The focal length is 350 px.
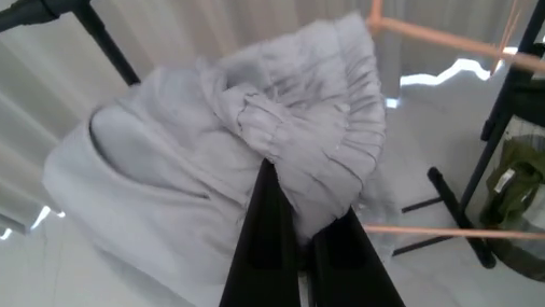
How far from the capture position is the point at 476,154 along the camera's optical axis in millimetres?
1407

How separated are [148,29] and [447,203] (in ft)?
4.016

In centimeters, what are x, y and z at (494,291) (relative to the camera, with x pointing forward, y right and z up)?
(112.5, 72.2, -44.8)

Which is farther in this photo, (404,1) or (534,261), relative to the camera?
(404,1)

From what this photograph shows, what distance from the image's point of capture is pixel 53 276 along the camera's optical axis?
4.950 ft

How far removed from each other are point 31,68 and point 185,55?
0.513 meters

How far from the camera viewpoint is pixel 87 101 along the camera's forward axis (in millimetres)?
1305

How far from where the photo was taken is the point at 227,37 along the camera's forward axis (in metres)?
1.258

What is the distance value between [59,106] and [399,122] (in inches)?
55.05

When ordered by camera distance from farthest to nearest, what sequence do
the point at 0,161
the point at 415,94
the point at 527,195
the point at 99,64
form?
1. the point at 415,94
2. the point at 0,161
3. the point at 99,64
4. the point at 527,195

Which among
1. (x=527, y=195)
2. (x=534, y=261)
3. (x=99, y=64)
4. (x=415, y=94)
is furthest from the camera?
(x=415, y=94)

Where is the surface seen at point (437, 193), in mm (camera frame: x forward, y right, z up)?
(1348, 634, -154)

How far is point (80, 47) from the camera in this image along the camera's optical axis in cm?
114.0

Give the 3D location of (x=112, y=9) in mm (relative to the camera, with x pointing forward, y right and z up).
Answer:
(1084, -496, 448)

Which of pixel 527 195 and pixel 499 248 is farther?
pixel 499 248

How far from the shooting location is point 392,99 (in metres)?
1.642

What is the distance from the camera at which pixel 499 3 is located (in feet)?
4.669

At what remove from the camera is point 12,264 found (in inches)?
62.57

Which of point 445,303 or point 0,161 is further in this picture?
point 0,161

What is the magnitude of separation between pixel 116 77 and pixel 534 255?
4.816ft

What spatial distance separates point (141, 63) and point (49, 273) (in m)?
1.061

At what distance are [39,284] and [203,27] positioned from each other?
1332 mm

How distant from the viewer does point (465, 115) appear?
1.531 m
